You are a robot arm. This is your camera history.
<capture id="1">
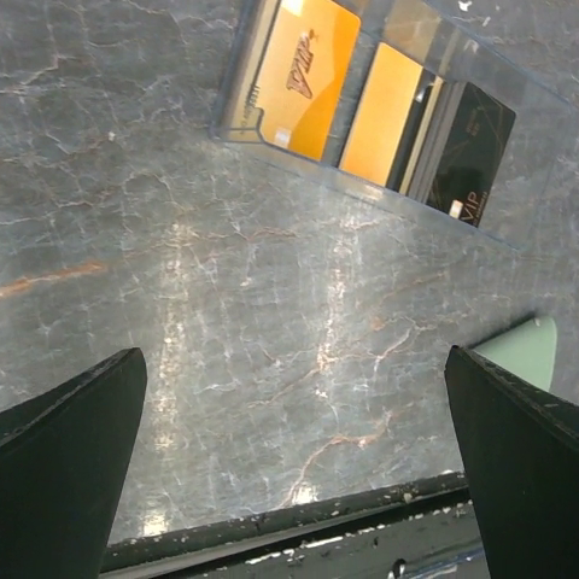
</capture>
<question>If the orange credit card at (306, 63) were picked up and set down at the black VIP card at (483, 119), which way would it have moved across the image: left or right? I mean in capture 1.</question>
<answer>right</answer>
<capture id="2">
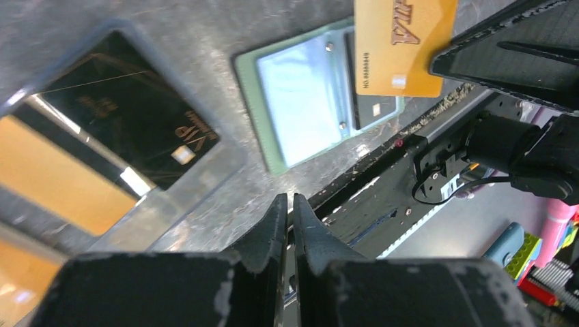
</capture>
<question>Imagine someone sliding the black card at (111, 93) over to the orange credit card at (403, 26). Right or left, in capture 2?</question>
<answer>right</answer>
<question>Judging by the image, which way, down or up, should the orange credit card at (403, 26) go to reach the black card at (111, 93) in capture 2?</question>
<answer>down</answer>
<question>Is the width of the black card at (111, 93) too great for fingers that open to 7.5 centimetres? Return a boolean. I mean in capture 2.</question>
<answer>false</answer>
